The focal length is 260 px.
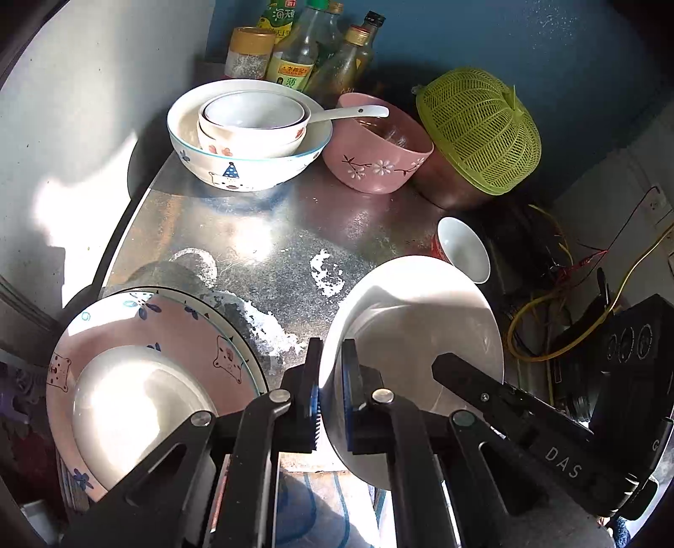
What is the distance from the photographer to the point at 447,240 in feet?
1.202

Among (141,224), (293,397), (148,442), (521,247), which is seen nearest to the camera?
(293,397)

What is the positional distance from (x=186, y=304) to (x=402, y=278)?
0.149 meters

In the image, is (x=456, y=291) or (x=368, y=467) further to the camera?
(x=456, y=291)

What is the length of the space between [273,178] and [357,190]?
0.546 feet

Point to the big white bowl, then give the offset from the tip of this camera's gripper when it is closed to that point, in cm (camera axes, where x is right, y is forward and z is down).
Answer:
[413,333], offset (4.5, 1.6, -0.4)

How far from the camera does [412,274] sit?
0.127 metres

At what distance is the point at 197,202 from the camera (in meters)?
0.266

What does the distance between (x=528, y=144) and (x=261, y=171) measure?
371 millimetres

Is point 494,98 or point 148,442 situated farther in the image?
point 494,98

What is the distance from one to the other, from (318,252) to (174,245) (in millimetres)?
165

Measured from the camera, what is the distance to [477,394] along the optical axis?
0.111m

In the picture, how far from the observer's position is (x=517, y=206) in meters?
0.383

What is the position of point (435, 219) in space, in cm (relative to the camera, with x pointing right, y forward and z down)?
(17.6, 42.7, -11.0)

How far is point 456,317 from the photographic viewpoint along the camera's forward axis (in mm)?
142

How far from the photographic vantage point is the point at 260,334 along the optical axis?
0.233m

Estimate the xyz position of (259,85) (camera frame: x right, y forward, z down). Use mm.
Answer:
(-108, 276, -276)

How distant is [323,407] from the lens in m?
0.088
